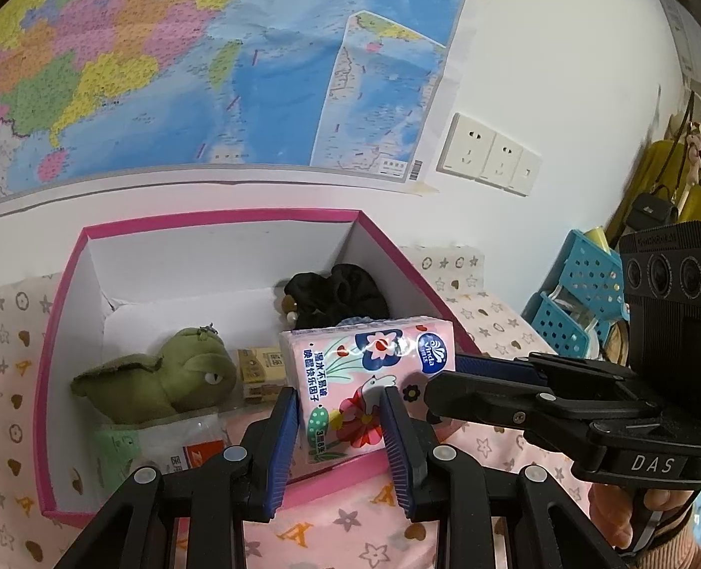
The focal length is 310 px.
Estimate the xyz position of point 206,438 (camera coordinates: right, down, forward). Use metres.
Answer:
(-0.096, 0.100, 0.169)

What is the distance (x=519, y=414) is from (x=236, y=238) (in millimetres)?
279

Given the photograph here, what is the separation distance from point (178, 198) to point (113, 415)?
211mm

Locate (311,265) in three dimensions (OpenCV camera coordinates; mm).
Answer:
(-46, -22, 358)

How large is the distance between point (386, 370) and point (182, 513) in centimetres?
9.0

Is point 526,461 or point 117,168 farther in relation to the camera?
point 526,461

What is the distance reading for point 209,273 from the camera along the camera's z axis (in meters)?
0.299

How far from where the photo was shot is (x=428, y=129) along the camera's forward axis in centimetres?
33.9

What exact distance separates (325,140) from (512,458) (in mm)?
386

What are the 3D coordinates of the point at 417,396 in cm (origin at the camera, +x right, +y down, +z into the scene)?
(2.9, 4.7, 12.3)

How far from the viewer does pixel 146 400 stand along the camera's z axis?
16.1 cm

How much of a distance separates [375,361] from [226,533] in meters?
0.084

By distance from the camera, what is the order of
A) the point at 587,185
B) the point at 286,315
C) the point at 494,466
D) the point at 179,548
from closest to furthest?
the point at 179,548 → the point at 494,466 → the point at 286,315 → the point at 587,185

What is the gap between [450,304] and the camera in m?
0.454

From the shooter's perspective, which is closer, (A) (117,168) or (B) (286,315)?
(A) (117,168)

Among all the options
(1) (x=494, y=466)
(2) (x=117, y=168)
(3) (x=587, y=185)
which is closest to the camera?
(2) (x=117, y=168)

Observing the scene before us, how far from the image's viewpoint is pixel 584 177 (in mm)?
558

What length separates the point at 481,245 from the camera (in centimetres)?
53.3

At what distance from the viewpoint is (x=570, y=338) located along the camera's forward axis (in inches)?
27.28

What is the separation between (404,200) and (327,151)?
0.133 metres

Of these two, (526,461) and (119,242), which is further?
(526,461)

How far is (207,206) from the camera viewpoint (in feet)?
0.942

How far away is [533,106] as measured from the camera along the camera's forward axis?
0.371 meters
